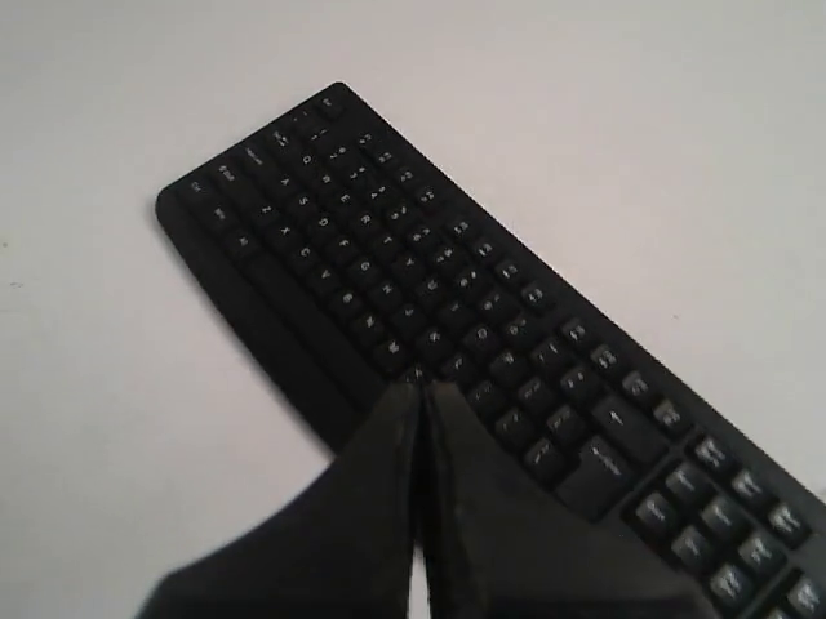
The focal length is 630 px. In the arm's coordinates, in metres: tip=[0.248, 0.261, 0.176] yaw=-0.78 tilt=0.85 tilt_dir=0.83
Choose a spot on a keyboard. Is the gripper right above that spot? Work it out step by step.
Keyboard: pixel (389, 258)
Where the gripper would land: (423, 558)
Offset right in the image ≈ -0.018 m
Offset up in the image ≈ 0.148 m
Image right, in the arm's axes = (cos(yaw), sin(yaw)) = (cos(-0.78), sin(-0.78)) = (0.711, -0.703)
Image up, in the arm's axes = (-sin(yaw), cos(yaw)) = (0.703, 0.711)
Move = offset right · image right + offset up · image up = -0.018 · (0.711, -0.703) + 0.148 · (0.703, 0.711) = (0.091, 0.118) m
New position = tip + move = (0.248, 0.261) + (0.091, 0.118) = (0.339, 0.379) m
Distance to move = √(0.091² + 0.118²) = 0.149 m
Lined up (within 0.02 m)? 0.149 ≥ 0.02, so no
